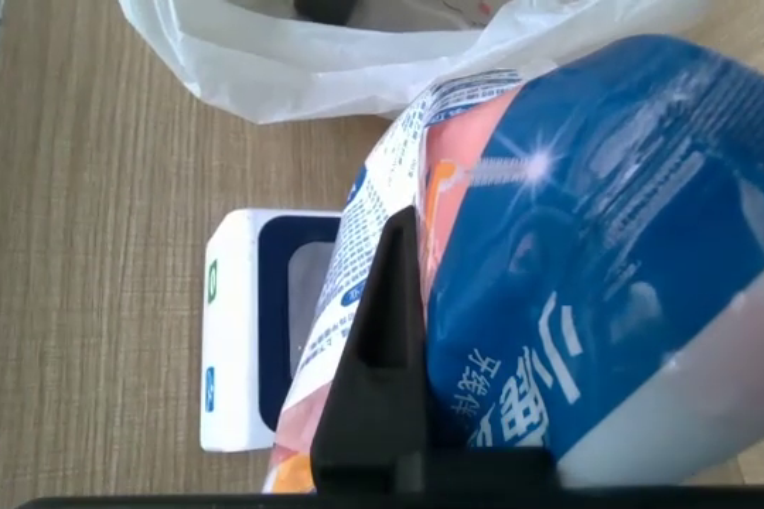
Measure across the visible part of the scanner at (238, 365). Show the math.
Physical size ≈ 9.6 cm
Endpoints: (216, 451), (279, 209)
Apparent size = √((279 − 216)² + (451 − 209)²) = 250 px
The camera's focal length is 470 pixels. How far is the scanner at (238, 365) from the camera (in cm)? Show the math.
Distance = focal length × physical size ÷ apparent size = 470 × 9.6 ÷ 250 = 18.0 cm
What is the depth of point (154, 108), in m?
0.24
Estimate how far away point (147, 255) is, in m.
0.22
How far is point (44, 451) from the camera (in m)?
0.18
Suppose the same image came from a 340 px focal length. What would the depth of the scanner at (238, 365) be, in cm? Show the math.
Distance = focal length × physical size ÷ apparent size = 340 × 9.6 ÷ 250 = 13.1 cm
